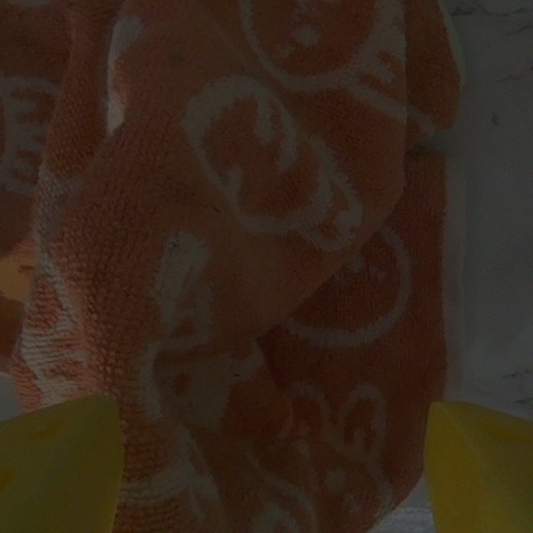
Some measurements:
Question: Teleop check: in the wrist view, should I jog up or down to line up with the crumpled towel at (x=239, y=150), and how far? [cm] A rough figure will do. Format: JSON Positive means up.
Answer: {"up_cm": 2}

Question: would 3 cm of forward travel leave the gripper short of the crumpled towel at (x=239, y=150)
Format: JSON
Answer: {"answer": true}

